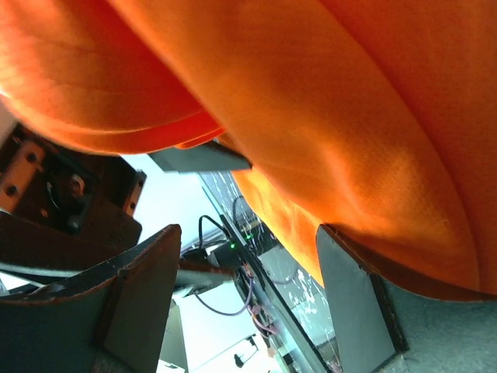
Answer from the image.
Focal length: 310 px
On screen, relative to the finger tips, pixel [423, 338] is lower.
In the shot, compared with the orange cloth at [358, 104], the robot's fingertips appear lower.
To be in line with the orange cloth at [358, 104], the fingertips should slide 29 mm right.
